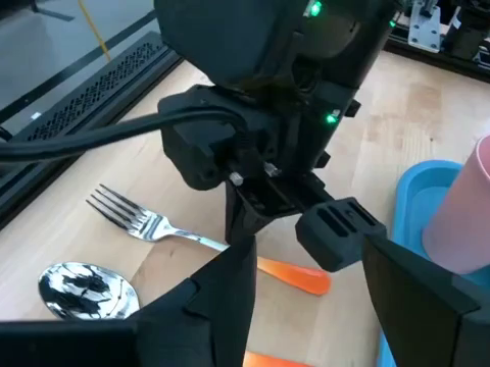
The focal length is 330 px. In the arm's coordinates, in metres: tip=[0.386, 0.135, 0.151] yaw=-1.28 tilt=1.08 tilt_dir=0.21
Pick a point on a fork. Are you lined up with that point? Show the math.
Fork: pixel (145, 224)
Going straight down, the gripper lands at: (256, 365)
Offset right in the picture ~ -0.099 m
Offset up in the picture ~ 0.102 m
Picture right, in the arm's axes = (cos(yaw), sin(yaw)) = (cos(-1.28), sin(-1.28)) = (0.287, -0.958)
Picture up, in the arm's axes = (-sin(yaw), cos(yaw)) = (0.958, 0.287)
Move = offset right * picture right + offset up * picture up = -0.099 * (0.287, -0.958) + 0.102 * (0.958, 0.287) = (0.069, 0.124) m
Goal = tip + move = (0.386, 0.135) + (0.069, 0.124) = (0.455, 0.259) m
Distance to move = sqrt(0.069**2 + 0.124**2) = 0.142 m
Lined up (within 0.02 m)? 0.142 >= 0.02, so no
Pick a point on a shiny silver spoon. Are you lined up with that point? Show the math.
Shiny silver spoon: pixel (86, 292)
Going straight down, the gripper lands at: (256, 365)
Offset right in the picture ~ -0.117 m
Offset up in the picture ~ 0.033 m
Picture right, in the arm's axes = (cos(yaw), sin(yaw)) = (cos(-1.28), sin(-1.28)) = (0.287, -0.958)
Picture up, in the arm's axes = (-sin(yaw), cos(yaw)) = (0.958, 0.287)
Move = offset right * picture right + offset up * picture up = -0.117 * (0.287, -0.958) + 0.033 * (0.958, 0.287) = (-0.002, 0.122) m
Goal = tip + move = (0.386, 0.135) + (-0.002, 0.122) = (0.384, 0.257) m
Distance to move = sqrt((-0.002)**2 + 0.122**2) = 0.122 m
Lined up (within 0.02 m)? 0.122 >= 0.02, so no
